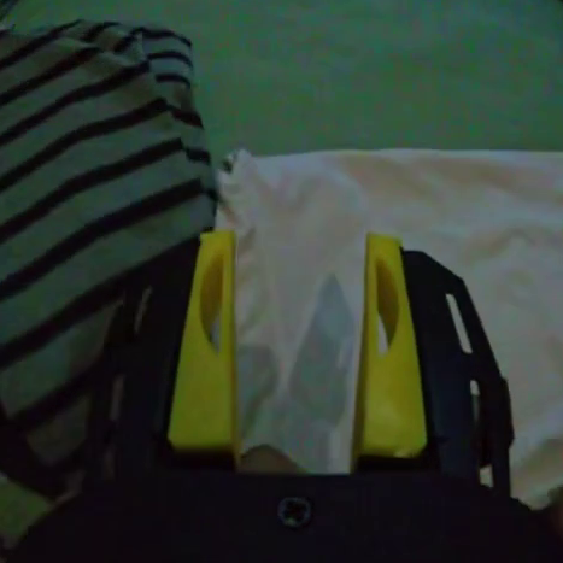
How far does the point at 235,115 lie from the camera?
395 mm

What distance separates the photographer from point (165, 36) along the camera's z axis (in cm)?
32.7

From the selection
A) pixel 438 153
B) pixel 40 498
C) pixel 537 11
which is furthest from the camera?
pixel 537 11

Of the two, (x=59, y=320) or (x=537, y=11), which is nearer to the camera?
(x=59, y=320)

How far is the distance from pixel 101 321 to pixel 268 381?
0.458 ft

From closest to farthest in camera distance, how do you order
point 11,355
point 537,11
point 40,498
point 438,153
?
point 11,355 → point 40,498 → point 438,153 → point 537,11

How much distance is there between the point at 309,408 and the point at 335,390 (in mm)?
27

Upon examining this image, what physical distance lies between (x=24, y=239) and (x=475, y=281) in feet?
1.393

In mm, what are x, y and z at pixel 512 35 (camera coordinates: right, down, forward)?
(556, -589, 558)

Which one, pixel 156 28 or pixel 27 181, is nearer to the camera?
pixel 27 181

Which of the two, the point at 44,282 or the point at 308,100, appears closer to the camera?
the point at 44,282

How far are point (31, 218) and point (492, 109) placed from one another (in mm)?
618

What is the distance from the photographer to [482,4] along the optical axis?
24.54 inches

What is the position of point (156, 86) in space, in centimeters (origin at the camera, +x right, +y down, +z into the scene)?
(-12.3, -18.3, 27.8)

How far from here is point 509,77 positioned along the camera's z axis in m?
0.475

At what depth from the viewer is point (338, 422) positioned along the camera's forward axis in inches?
10.80

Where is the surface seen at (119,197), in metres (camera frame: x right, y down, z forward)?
(-0.128, -0.064, 0.244)

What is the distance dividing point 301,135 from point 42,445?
40.4 centimetres

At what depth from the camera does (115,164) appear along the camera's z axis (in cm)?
25.0

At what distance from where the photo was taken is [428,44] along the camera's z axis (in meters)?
0.493

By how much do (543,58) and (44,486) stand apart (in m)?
1.098

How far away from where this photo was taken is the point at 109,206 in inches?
9.37

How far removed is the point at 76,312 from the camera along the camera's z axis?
0.214 meters
